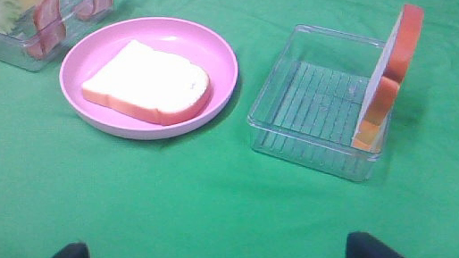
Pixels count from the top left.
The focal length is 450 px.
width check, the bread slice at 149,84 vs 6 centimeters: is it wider Yes.
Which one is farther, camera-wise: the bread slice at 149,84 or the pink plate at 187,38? The pink plate.
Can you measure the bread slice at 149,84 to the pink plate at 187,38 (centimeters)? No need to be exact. Around 12 centimeters.
